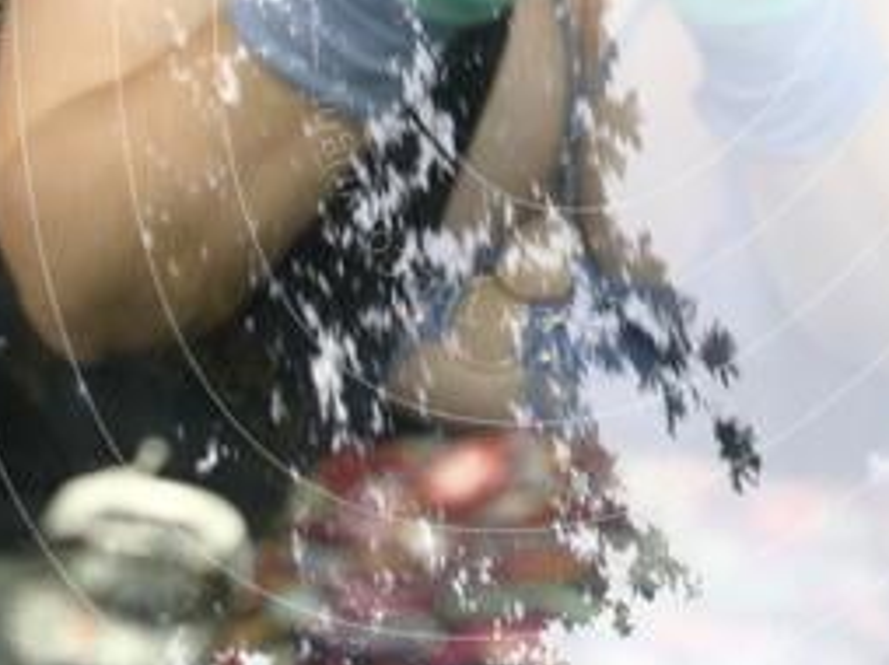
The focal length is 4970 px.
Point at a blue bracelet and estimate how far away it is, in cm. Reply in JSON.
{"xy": [355, 12], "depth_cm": 158.4}
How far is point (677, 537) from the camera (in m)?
1.500
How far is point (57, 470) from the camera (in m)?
1.524
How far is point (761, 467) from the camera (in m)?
1.501
